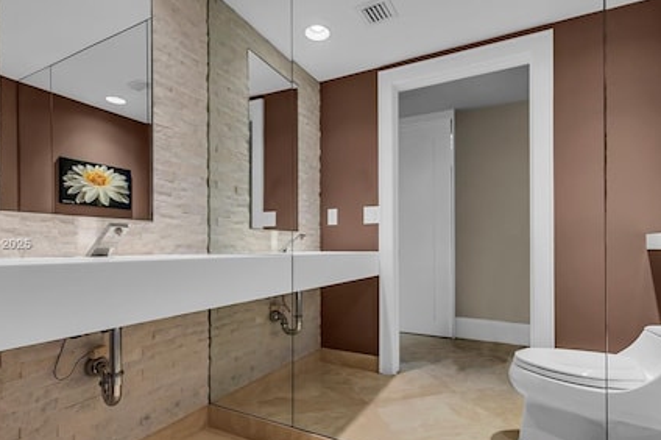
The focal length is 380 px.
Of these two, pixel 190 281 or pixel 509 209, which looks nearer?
pixel 190 281

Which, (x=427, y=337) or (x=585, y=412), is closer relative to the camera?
(x=585, y=412)

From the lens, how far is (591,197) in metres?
1.30

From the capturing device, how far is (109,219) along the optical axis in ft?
4.87

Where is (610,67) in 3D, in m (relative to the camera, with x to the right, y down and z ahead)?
(0.91, -0.49, 1.29)

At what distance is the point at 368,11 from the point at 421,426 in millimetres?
1828

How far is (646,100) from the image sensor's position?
47.4 inches

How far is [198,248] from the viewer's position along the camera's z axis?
185cm

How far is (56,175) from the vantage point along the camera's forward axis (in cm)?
134

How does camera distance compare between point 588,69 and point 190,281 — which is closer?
point 190,281

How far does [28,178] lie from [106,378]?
2.37 ft

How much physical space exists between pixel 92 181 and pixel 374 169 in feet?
4.00

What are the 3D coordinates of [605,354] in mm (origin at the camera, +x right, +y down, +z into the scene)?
(877, 435, 1200)

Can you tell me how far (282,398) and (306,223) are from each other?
0.89 meters

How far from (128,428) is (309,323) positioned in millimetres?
942

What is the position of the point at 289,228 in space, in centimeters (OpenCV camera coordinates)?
(-22, 6, 208)

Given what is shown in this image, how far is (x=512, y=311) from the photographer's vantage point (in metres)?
1.47

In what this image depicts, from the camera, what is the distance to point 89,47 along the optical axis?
149cm

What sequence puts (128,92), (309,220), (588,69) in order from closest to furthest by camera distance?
1. (588,69)
2. (128,92)
3. (309,220)

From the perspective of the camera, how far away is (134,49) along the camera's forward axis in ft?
5.35

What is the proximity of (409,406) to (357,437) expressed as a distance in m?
0.26

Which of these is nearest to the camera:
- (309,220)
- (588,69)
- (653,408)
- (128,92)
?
(653,408)

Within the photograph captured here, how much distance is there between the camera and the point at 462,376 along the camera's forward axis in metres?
1.57
